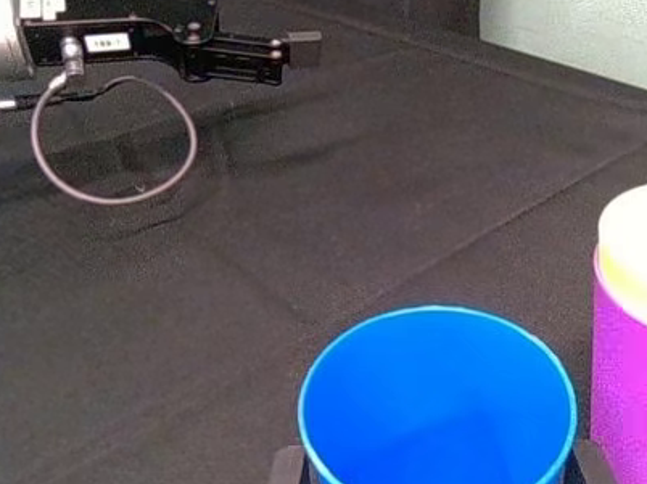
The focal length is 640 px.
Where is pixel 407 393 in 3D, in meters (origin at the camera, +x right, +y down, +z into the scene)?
(0.024, 0.043, 0.175)

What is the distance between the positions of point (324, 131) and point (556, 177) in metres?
0.170

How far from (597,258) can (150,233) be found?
0.266 m

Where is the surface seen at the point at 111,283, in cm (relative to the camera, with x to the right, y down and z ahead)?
(-10.7, 2.2, 33.7)

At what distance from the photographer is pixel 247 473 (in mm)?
229

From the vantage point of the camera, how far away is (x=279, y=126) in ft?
1.572

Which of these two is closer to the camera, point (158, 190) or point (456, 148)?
point (158, 190)

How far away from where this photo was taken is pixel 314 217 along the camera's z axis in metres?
0.368

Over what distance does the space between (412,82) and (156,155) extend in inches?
8.41

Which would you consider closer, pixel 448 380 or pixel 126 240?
pixel 448 380

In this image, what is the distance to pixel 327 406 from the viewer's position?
164 millimetres

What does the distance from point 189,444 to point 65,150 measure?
305mm

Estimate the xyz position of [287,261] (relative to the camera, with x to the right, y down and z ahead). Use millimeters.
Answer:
(-18, 10, 336)

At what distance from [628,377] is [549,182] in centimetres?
22.4

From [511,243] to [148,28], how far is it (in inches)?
8.65

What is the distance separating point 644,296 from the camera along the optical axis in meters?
0.152

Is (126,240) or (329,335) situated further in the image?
(126,240)

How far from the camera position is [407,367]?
17.3 centimetres

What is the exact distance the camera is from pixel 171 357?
285 millimetres

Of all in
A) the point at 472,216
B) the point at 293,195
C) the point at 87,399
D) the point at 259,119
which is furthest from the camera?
the point at 259,119

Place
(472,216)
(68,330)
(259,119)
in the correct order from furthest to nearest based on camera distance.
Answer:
(259,119) > (472,216) > (68,330)

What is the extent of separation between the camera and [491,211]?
0.353 meters

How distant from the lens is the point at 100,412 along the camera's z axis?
0.263 m
